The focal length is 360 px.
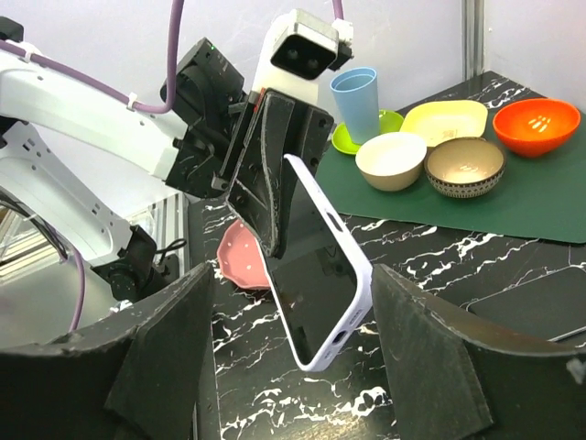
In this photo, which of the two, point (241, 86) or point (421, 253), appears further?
point (421, 253)

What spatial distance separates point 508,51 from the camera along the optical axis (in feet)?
2.331

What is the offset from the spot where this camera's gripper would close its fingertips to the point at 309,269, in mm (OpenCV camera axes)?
(10, 8, 64)

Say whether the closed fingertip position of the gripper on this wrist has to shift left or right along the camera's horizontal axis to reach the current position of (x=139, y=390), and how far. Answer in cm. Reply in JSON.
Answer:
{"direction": "left", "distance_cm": 3.2}

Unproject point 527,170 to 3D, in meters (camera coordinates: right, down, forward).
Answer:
(0.360, -0.082, 0.553)

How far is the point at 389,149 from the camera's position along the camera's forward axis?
628mm

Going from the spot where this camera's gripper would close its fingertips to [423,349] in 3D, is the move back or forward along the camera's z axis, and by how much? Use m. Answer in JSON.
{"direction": "back", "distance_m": 0.063}

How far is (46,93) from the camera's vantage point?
1.073 feet

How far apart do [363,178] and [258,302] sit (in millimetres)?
298

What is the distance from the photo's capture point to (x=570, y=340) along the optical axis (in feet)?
1.242

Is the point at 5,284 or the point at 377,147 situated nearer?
the point at 377,147

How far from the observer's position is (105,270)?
19.94 inches

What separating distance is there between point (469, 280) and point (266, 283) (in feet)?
0.940

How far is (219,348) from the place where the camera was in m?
0.515

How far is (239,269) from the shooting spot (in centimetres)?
59.7

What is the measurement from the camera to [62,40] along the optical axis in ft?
1.985

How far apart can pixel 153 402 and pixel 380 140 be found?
60.6 cm

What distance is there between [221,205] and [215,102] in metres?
0.432

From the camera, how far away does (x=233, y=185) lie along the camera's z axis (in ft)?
0.982

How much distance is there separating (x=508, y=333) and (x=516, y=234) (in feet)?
1.578

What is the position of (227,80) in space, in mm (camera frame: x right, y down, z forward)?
(-65, -134, 334)

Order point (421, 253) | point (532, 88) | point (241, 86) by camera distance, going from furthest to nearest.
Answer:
1. point (532, 88)
2. point (421, 253)
3. point (241, 86)

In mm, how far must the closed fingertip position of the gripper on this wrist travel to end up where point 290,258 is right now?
88

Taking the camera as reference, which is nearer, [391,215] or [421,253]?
[421,253]

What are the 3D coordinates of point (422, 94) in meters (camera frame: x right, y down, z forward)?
(0.295, -0.302, 0.835)

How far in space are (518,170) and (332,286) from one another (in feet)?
1.670

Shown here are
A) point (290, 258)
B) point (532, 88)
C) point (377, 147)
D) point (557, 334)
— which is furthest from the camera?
point (532, 88)
